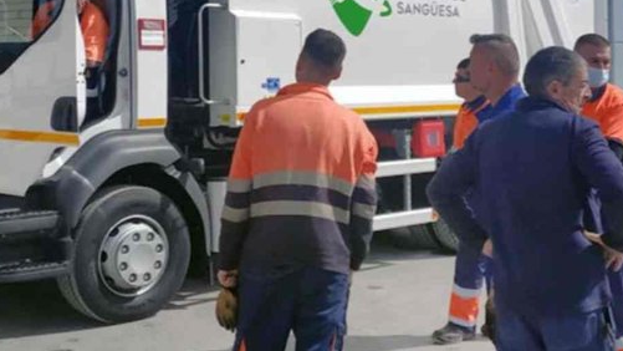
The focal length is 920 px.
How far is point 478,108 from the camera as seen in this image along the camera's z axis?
16.3 ft

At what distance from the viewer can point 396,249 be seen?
27.6 ft

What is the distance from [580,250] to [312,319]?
107cm

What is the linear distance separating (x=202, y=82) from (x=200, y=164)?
1.80ft

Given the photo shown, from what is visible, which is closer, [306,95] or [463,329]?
[306,95]

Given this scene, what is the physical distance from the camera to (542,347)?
9.52 feet

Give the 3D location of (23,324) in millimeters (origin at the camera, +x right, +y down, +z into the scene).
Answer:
(-1852, 956, 6066)

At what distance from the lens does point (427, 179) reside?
7652mm

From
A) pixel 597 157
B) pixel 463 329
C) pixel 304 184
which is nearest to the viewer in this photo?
pixel 597 157

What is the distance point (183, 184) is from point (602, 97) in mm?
2897

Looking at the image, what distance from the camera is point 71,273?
5.60 meters

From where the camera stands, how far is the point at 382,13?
23.1ft

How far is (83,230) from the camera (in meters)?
5.62

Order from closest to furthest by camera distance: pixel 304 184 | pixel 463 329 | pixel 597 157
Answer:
pixel 597 157 < pixel 304 184 < pixel 463 329

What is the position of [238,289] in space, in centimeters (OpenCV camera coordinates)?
(-28, 43, 354)

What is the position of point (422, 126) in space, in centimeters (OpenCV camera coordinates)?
(90, -40, 738)

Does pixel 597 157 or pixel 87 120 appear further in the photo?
pixel 87 120

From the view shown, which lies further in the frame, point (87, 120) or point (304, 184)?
point (87, 120)

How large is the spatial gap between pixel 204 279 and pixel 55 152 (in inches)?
76.0

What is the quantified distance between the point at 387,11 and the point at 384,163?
1176 millimetres

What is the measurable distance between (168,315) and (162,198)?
2.62ft

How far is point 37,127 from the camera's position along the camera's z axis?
17.1ft

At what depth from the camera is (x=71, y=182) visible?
5491 millimetres
